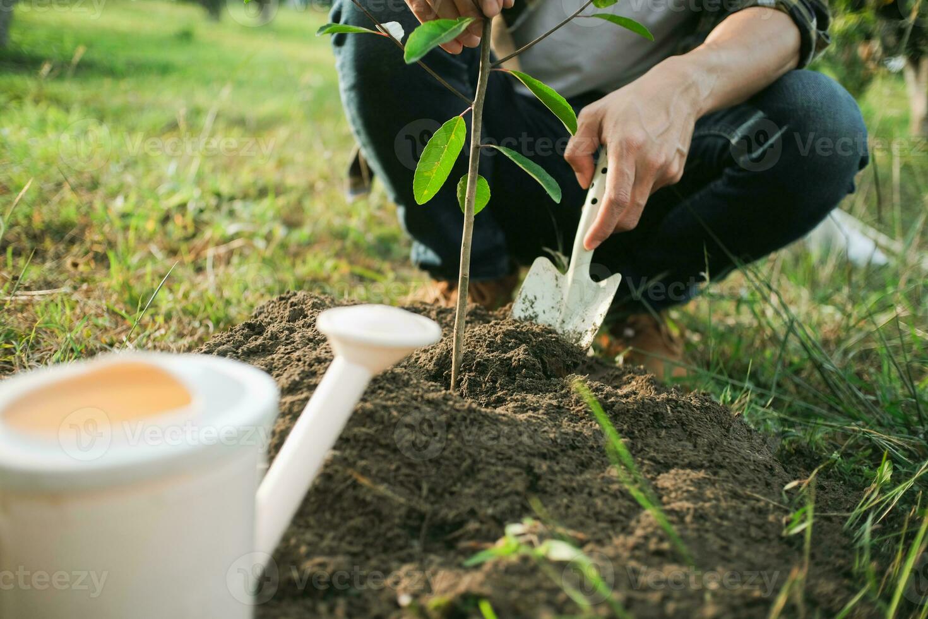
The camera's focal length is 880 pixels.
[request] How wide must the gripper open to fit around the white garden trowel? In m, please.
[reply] 0.074 m.
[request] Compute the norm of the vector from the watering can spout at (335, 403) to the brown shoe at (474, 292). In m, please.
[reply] 0.466 m.
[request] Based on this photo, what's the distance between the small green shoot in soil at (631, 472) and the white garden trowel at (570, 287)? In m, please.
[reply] 0.232 m.
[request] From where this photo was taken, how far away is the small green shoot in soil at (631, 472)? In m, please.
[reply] 0.535 m.
